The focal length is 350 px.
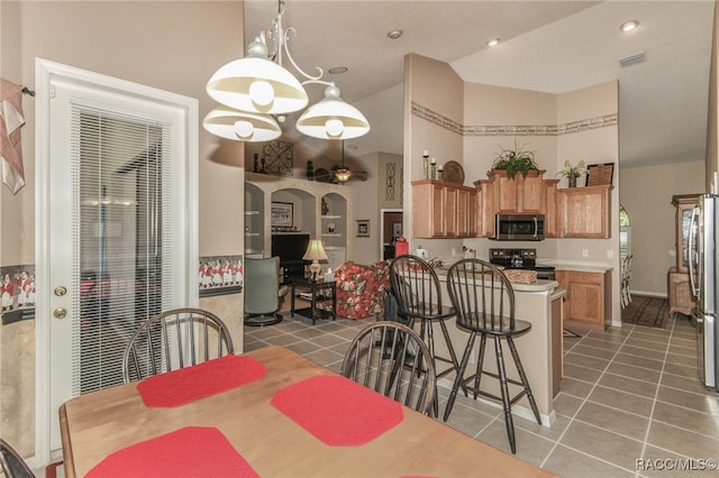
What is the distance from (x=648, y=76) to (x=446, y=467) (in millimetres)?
6124

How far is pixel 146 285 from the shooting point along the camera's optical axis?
2.56 m

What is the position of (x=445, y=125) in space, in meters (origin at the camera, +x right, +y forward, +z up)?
(1.25, 5.07, 1.66)

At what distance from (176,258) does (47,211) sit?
811 mm

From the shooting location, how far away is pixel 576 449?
88.8 inches

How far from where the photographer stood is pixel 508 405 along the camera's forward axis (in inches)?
91.2

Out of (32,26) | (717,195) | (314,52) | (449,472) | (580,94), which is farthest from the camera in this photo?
(580,94)

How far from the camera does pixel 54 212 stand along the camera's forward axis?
2137 mm

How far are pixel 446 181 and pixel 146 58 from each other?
3.76 m

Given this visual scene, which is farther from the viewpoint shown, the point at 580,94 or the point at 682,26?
the point at 580,94

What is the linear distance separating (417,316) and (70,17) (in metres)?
3.07

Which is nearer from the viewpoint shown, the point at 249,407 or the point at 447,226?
the point at 249,407

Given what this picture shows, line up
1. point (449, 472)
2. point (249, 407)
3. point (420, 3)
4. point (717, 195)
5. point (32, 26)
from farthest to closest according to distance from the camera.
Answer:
point (420, 3) → point (717, 195) → point (32, 26) → point (249, 407) → point (449, 472)

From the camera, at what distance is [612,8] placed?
3680 mm

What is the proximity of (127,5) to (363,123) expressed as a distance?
197 cm

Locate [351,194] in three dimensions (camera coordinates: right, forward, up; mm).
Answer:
(-234, 9711, 1235)

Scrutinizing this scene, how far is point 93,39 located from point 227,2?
110cm

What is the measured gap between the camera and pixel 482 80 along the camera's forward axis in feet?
17.6

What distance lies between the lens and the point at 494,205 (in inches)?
207

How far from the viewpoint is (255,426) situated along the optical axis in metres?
1.17

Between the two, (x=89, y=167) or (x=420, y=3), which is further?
(x=420, y=3)

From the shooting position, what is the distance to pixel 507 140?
555 cm

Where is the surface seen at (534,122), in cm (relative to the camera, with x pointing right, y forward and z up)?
(279, 558, 186)
